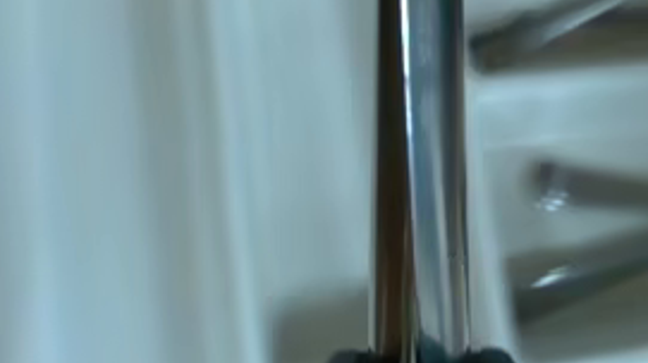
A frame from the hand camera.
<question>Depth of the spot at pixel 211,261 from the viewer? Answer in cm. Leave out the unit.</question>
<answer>29.7</answer>
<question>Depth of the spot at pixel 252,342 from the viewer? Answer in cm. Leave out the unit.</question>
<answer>25.3</answer>
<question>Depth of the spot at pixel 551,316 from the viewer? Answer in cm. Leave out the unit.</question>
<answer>29.8</answer>
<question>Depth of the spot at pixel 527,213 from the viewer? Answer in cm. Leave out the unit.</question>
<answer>31.2</answer>
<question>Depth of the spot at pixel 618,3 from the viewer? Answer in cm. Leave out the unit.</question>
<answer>32.9</answer>
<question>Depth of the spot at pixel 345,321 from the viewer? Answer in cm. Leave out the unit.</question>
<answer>29.6</answer>
